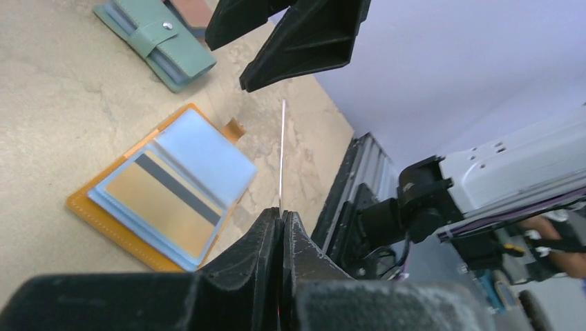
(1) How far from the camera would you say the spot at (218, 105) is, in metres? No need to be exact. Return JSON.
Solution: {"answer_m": 0.35}
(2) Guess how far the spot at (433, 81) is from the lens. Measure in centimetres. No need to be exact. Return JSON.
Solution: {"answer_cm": 60}
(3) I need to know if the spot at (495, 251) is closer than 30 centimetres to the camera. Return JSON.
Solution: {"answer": false}
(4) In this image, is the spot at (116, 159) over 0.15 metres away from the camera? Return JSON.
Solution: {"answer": true}
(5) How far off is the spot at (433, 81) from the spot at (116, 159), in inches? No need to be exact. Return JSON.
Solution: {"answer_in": 23}
